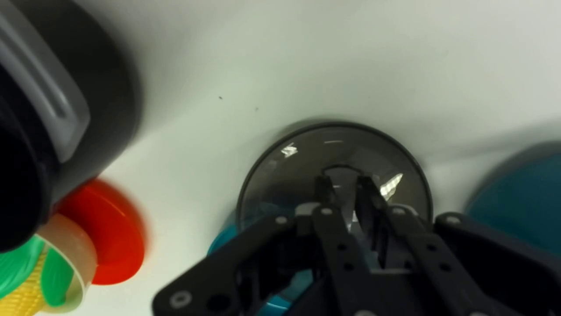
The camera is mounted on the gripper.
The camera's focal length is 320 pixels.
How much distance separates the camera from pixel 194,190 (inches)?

8 inches

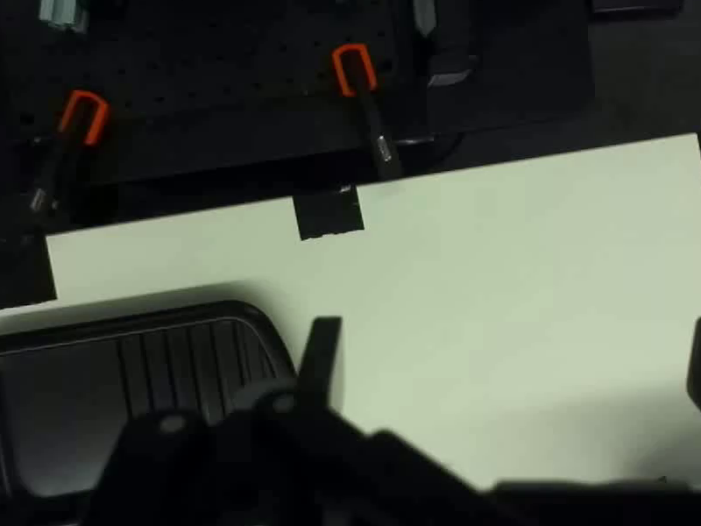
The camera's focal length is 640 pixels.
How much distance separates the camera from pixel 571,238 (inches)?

20 inches

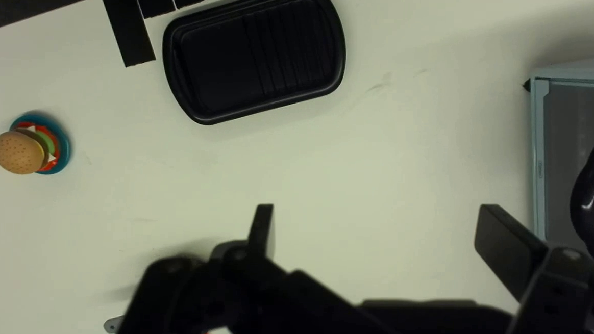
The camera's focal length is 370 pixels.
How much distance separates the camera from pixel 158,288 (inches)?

4 inches

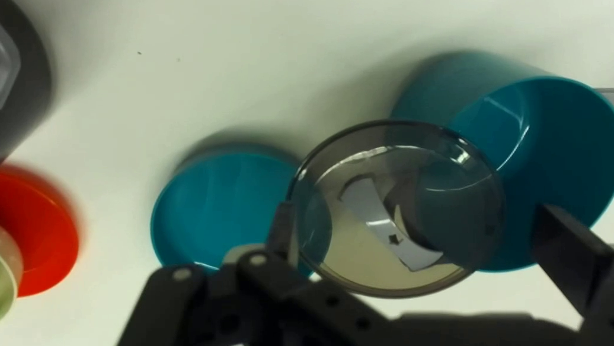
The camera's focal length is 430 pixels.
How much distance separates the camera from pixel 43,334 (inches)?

13 inches

